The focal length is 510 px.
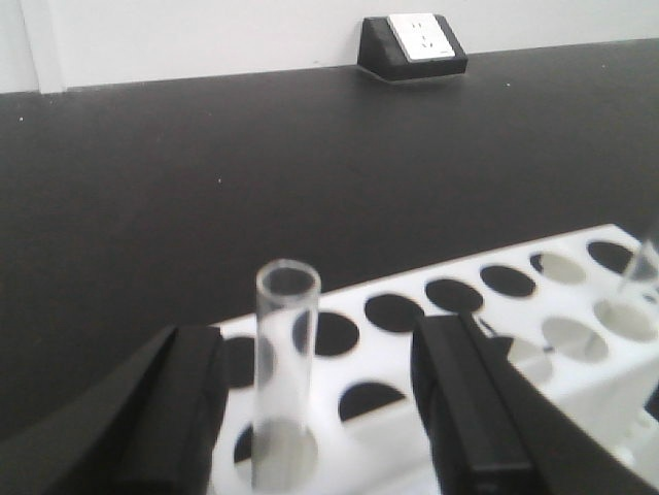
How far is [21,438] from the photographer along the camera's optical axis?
0.238ft

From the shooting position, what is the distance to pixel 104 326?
30.3 cm

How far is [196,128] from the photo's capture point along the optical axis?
55.1 cm

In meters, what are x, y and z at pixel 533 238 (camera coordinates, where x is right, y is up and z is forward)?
(0.176, -0.011, 0.418)

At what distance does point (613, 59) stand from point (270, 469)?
3.371 feet

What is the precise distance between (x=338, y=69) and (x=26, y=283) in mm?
561

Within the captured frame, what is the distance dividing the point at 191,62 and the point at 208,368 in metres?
0.64

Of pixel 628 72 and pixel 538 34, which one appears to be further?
pixel 538 34

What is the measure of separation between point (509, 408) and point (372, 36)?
2.430 ft

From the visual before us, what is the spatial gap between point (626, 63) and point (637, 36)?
262 mm

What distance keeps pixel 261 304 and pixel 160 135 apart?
0.45 metres

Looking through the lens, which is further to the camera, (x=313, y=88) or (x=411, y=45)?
(x=411, y=45)

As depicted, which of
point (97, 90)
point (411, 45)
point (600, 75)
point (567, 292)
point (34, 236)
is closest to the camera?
point (567, 292)

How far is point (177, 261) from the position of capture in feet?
1.18

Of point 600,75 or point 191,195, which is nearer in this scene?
point 191,195

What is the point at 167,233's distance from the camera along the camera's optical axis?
0.39 meters

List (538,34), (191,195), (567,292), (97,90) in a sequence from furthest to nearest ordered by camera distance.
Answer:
(538,34)
(97,90)
(191,195)
(567,292)

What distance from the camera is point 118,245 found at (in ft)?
1.21

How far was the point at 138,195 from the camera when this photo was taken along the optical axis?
42.9 cm

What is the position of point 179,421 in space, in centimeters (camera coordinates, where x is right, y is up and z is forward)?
(-2.3, -3.2, 8.3)

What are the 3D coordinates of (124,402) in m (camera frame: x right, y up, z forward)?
(-0.031, -0.028, 0.082)

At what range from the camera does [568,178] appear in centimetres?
51.4

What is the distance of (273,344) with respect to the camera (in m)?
0.12
